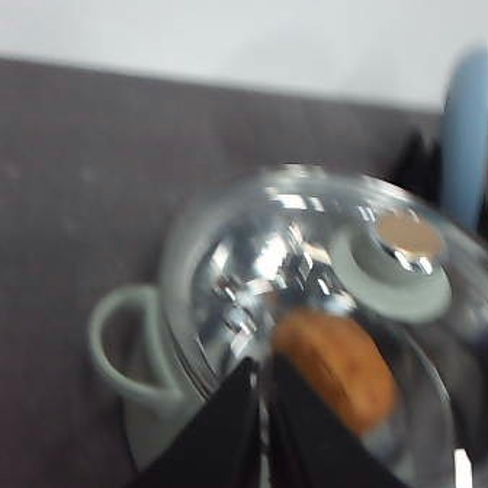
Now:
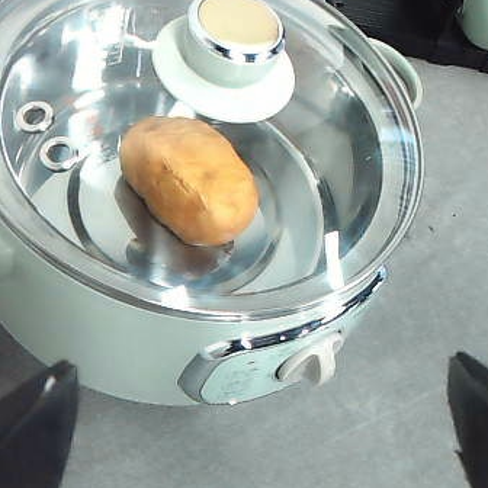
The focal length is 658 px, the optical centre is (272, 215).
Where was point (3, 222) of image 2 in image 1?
[182, 368]
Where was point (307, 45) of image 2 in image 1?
[455, 270]
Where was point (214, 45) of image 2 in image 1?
[386, 249]
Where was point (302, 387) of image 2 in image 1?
out of view
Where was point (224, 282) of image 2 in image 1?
hidden
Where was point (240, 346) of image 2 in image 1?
out of view
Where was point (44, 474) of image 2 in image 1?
on the gripper
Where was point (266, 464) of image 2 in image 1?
out of view
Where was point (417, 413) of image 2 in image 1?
out of view
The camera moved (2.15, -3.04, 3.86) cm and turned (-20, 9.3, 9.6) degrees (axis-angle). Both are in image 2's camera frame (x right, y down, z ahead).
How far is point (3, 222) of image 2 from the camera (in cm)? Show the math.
Same point in image 1: (182, 368)
Lens distortion: small
Corrected for the turn = (182, 368) rotated by (20, -9.3, -9.6) degrees = (81, 159)
Parallax in x = 81 - 3 = 78 px
Pixels from centre = 81 - 272 = -191 px
Depth = (focal length · move right - pixels from centre · move ahead) / parallax = (658 · 2.15 - (-191) · 3.86) / 78 = (1414.7 - (-737.26)) / 78 = 2151.96 / 78 = 27.6 cm
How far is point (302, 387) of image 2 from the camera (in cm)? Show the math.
Same point in image 1: out of view, so can't triangulate
Depth by eye ≈ 42.9 cm
